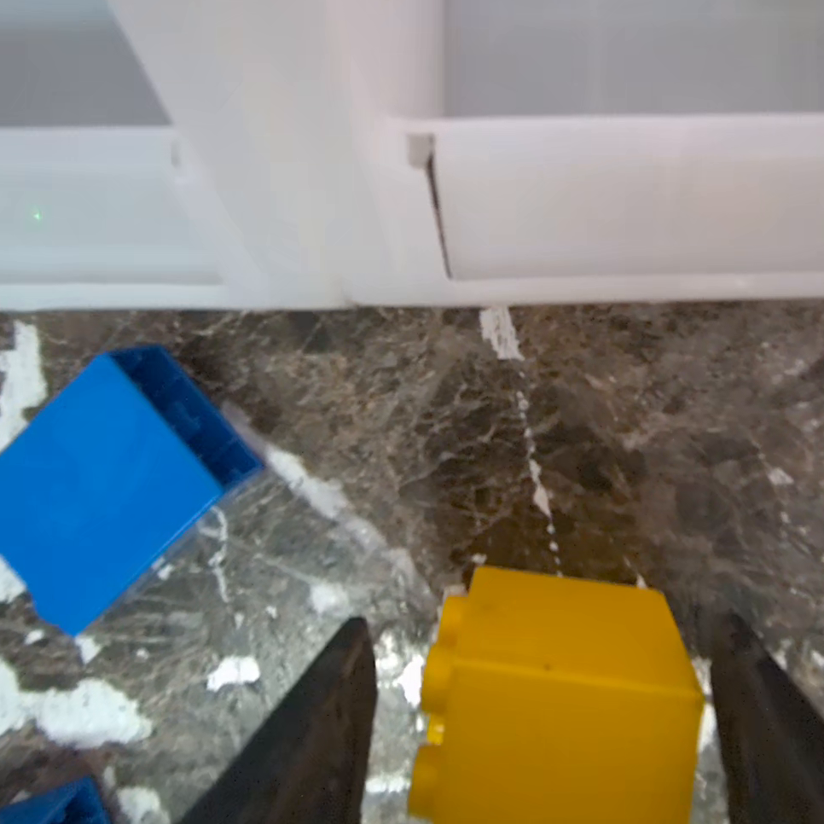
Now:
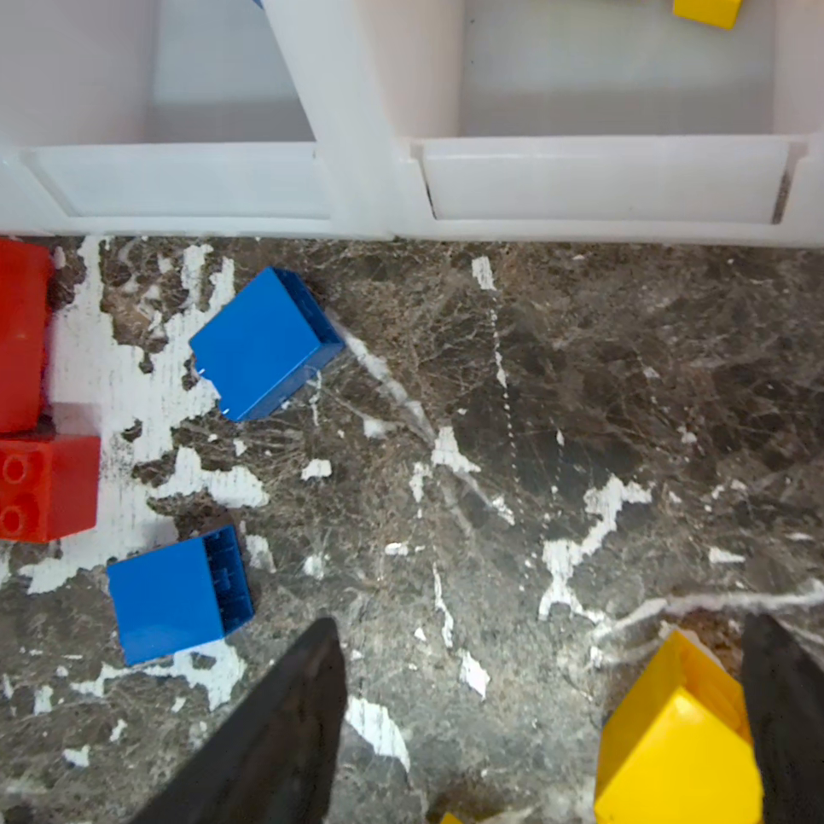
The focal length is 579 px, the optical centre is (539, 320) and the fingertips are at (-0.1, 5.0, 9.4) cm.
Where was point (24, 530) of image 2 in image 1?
out of view
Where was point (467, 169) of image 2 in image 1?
[527, 180]
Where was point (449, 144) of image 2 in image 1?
[491, 131]
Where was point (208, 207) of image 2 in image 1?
out of view
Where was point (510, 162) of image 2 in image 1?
[619, 165]
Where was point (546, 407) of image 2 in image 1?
[617, 541]
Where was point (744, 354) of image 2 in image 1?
out of view
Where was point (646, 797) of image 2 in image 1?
out of view
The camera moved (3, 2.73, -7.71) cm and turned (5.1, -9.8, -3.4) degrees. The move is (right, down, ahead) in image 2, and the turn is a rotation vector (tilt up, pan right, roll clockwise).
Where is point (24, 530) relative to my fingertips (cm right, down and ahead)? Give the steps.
Match in image 1: out of view, so can't triangulate
Depth ≈ 19.4 cm
Right of the camera ≈ -17.4 cm
Down from the camera ≈ 6.6 cm
From the fingertips = (right, down, depth) - fingertips = (-17.4, 6.6, 19.4) - (-0.1, 5.0, 9.4) = (-17.3, 1.6, 10.0) cm
Between the fingers? no
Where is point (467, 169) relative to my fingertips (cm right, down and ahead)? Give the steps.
Match in image 1: (527, 180)
Lens distortion: small
With the camera's turn undone = (527, 180) rotated by (-5.1, 9.8, 3.4) degrees = (633, 235)
Disparity in x = 633 - 467 = 166 px
Pixels from centre = 633 - 539 = 94 px
Depth = (focal length × move right - pixels from centre × move ahead) / disparity = (579 × 3 - 94 × (-7.71)) / 166 = (1737 - (-724.74)) / 166 = 2461.74 / 166 = 14.8 cm
Right of the camera ≈ -1.8 cm
Down from the camera ≈ -3.6 cm
From the fingertips = (right, down, depth) - fingertips = (-1.8, -3.6, 14.8) - (-0.1, 5.0, 9.4) = (-1.7, -8.6, 5.4) cm
Between the fingers? no
